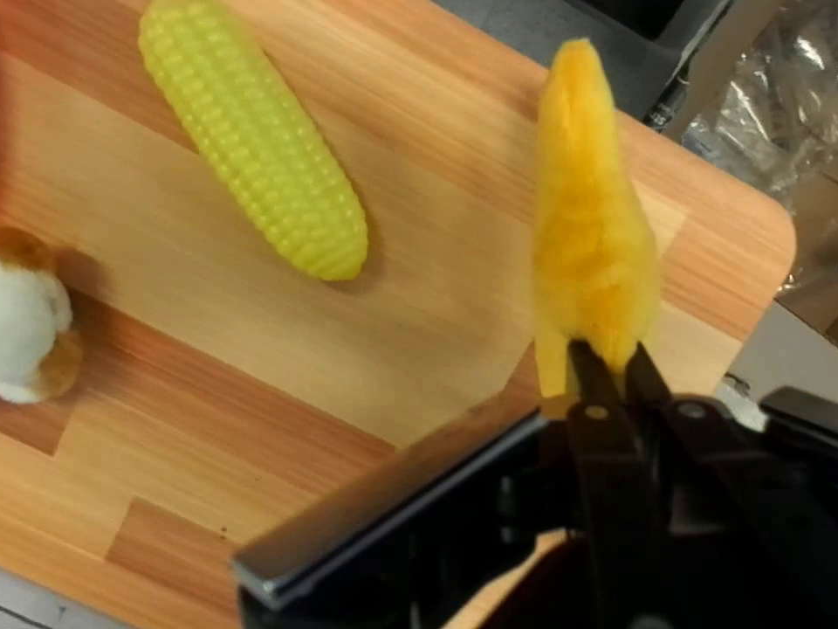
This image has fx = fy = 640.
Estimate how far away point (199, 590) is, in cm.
23.8
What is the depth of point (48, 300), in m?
0.188
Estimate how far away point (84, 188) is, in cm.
20.8
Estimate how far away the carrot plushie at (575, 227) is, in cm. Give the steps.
Real size ≈ 3.1 cm
Edges: (533, 227), (651, 227)
Size in pixels = 651 − 533 = 118 px
Depth = focal length × real size ÷ size in pixels = 640 × 3.1 ÷ 118 = 16.8 cm
